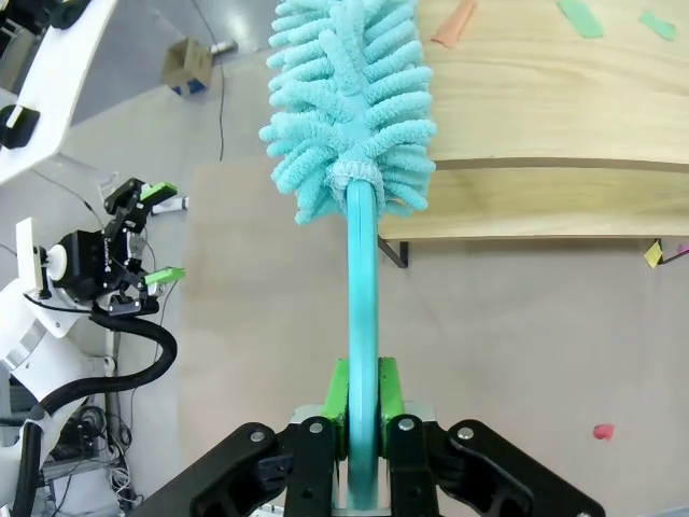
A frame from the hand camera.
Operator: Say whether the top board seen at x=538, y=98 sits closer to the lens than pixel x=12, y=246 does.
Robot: Yes
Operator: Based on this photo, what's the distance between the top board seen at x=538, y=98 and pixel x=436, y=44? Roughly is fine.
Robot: 8 cm
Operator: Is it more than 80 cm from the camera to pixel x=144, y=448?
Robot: Yes
